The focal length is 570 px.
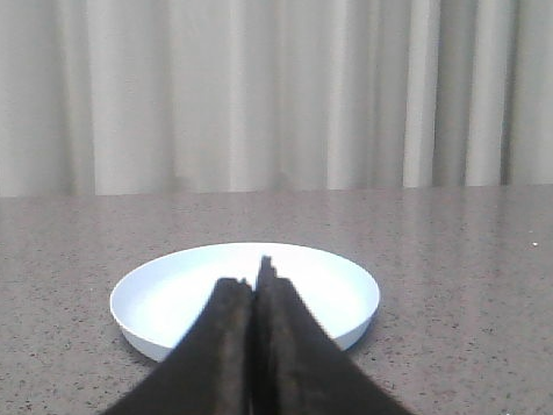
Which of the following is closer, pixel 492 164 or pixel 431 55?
pixel 431 55

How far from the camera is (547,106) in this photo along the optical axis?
776 millimetres

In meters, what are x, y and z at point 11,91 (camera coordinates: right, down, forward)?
(-0.337, -0.147, 0.711)

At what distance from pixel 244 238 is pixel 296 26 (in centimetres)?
31.0

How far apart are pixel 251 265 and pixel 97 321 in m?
0.137

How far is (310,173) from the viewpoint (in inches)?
30.60

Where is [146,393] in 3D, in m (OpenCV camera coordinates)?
(-0.016, 0.023, 0.072)

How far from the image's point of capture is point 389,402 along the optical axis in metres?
0.073

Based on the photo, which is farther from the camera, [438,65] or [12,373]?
[438,65]

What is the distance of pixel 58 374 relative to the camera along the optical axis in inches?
13.08

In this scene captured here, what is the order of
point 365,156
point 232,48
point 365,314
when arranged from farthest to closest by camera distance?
point 365,156
point 232,48
point 365,314

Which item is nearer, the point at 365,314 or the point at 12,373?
the point at 12,373

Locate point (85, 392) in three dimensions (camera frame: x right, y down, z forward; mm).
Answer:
(-105, 101, 315)

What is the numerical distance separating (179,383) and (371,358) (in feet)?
0.950

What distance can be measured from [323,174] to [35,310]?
44.6 cm

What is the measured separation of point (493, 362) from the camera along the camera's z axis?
1.124 feet

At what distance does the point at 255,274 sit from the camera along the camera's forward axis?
0.471 meters

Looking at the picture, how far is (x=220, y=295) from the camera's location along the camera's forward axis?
105 millimetres

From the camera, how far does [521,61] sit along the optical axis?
0.770 metres

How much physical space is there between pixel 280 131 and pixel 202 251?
1.063 feet

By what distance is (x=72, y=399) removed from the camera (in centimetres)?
30.9

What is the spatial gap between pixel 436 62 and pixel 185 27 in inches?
12.76

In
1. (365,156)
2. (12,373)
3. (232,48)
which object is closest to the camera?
(12,373)
